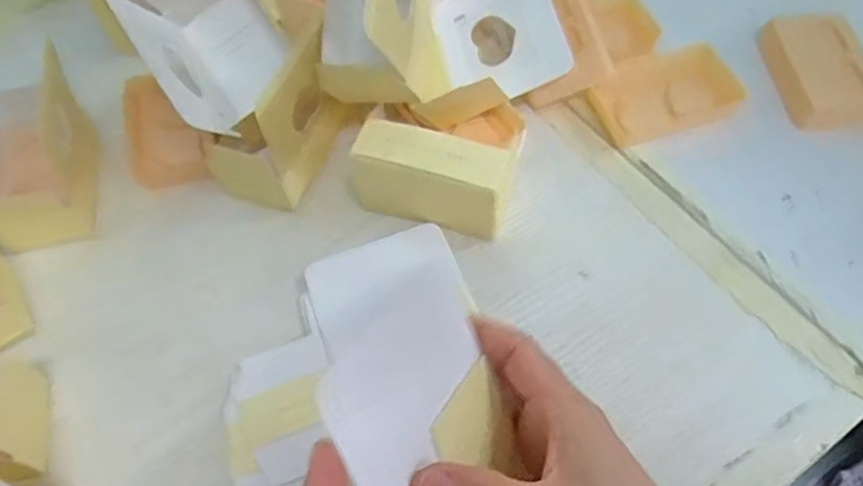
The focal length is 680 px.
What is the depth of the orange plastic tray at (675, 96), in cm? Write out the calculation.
Opposite edges: (597, 115), (732, 73)
Physical span ≈ 10.5 cm
Span in pixels = √((732 − 597)² + (115 − 73)²) = 141 px
Depth = focal length × physical span ÷ span in pixels = 680 × 10.5 ÷ 141 = 50.6 cm
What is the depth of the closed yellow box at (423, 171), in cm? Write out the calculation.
Opposite edges: (350, 155), (506, 196)
Physical span ≈ 10.5 cm
Span in pixels = √((506 − 350)² + (196 − 155)²) = 161 px
Depth = focal length × physical span ÷ span in pixels = 680 × 10.5 ÷ 161 = 44.3 cm
